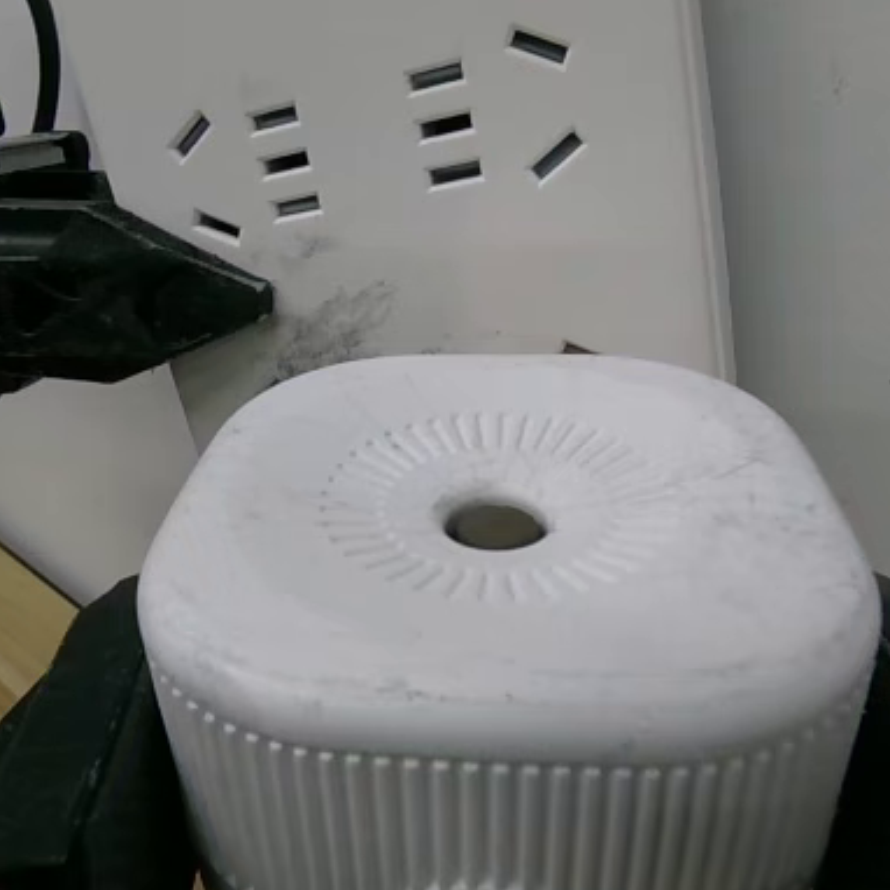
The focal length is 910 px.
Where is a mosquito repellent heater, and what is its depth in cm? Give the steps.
Pixel: (509, 669)
Edge pixels: (159, 697), (865, 697)
Span in the image = 865 - 159 = 706 px
True span ≈ 5.0 cm
Distance from the camera = focal length * true span / span in the image = 910 * 5.0 / 706 = 6.4 cm
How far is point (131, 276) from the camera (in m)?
0.14
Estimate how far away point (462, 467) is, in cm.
8.4
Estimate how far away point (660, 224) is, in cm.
11.6
